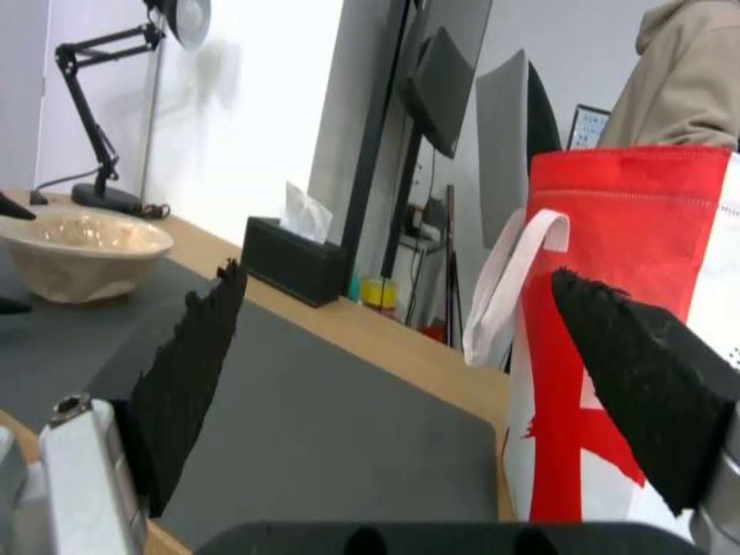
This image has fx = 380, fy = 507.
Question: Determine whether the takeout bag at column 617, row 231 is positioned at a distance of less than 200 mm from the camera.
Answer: no

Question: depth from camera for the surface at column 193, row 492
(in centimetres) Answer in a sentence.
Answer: The distance between the lens and the surface at column 193, row 492 is 31.4 cm.

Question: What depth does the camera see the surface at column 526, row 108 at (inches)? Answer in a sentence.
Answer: From the lens, the surface at column 526, row 108 is about 61.6 in away.

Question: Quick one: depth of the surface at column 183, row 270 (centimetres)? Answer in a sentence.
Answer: In this image, the depth of the surface at column 183, row 270 is roughly 70.4 cm.

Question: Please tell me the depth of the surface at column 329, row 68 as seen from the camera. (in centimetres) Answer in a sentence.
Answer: The estimated depth of the surface at column 329, row 68 from the camera is 91.4 cm.

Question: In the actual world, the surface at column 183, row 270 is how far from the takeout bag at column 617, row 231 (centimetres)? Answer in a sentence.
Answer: Going straight from the surface at column 183, row 270 to the takeout bag at column 617, row 231 covers 69.5 cm.

